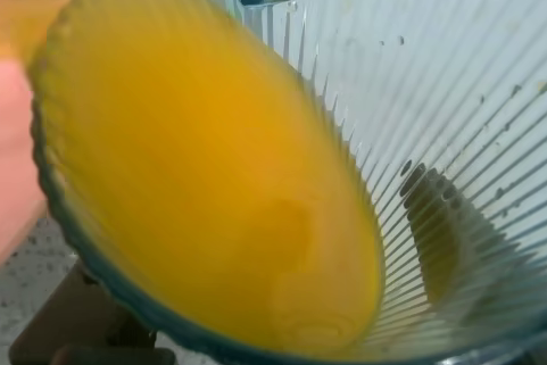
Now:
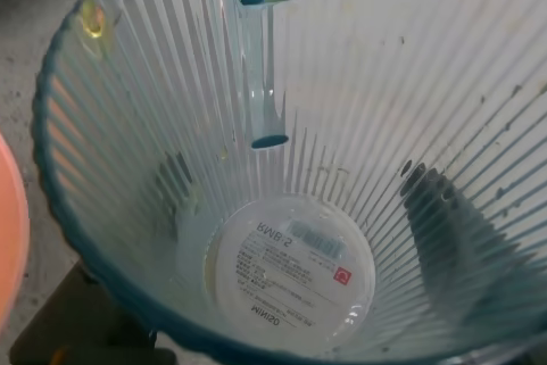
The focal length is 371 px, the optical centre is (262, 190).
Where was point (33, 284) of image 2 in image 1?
[37, 220]
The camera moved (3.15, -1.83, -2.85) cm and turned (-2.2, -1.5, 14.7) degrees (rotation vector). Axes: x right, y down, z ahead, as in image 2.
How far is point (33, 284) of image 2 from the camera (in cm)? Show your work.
Same point in image 1: (37, 220)
Lens distortion: small
With the camera's turn undone = (37, 220) rotated by (2.2, 1.5, -14.7) degrees = (64, 259)
Shift in x = 64 - 33 = 31 px
Pixels from centre = 64 - 262 = -198 px
Depth = (focal length * move right - pixels from centre * move ahead) / shift = (371 * 3.15 - (-198) * (-2.85)) / 31 = (1168.65 - 564.3) / 31 = 604.35 / 31 = 19.5 cm
